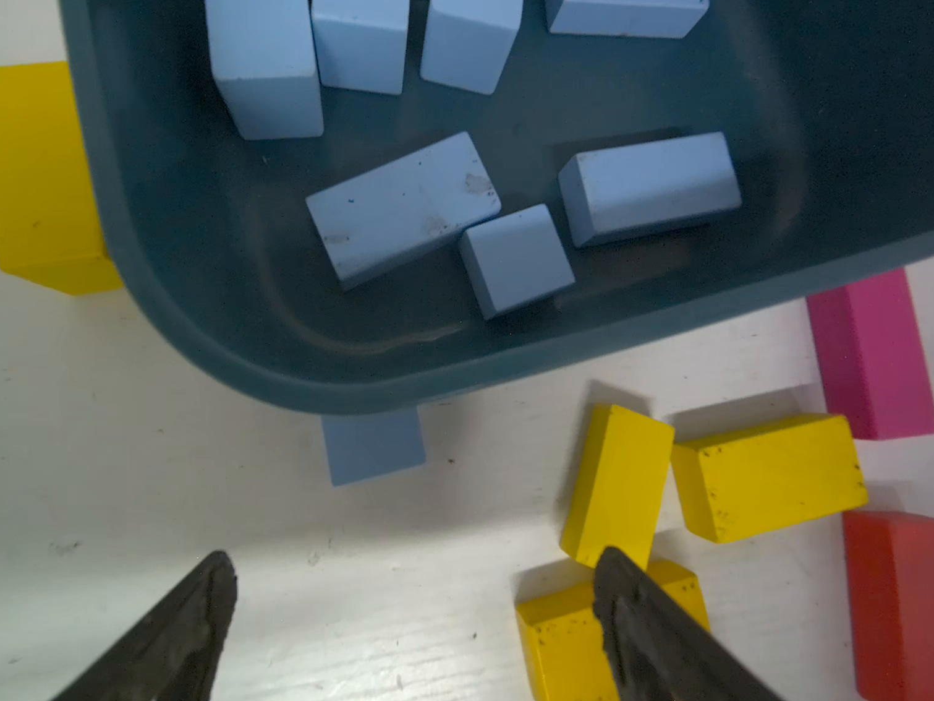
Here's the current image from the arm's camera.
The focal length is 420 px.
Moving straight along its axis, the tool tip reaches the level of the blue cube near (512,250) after 7.5 centimeters.
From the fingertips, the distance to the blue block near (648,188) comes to 14.1 centimeters.
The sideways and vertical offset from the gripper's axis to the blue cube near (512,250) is 3.2 centimeters right and 4.9 centimeters up.
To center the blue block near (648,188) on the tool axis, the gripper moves 8.3 centimeters right and 6.5 centimeters up.
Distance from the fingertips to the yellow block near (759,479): 12.6 centimeters.
